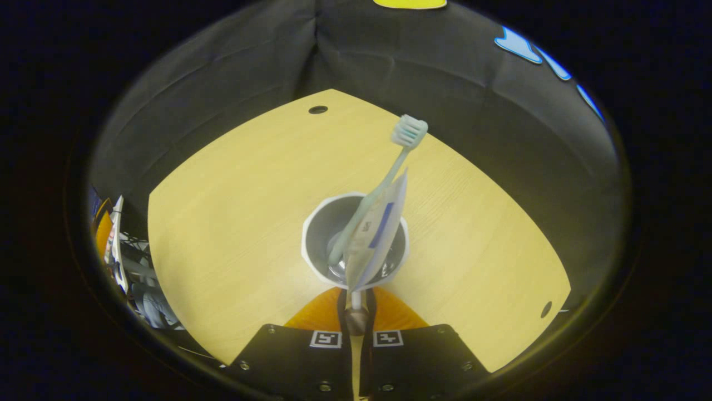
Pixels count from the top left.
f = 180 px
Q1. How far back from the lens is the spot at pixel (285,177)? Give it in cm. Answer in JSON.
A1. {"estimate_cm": 29.4}

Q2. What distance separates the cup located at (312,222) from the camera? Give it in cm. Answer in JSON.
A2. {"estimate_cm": 13.0}

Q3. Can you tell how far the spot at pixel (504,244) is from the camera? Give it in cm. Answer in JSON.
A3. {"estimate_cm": 23.9}

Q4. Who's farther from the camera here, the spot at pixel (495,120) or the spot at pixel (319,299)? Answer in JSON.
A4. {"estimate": "spot at pixel (495,120)"}

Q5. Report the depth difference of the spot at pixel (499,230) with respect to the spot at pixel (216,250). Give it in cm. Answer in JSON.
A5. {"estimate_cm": 3.7}

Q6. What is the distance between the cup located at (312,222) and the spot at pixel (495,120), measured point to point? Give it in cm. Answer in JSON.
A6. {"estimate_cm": 42.0}

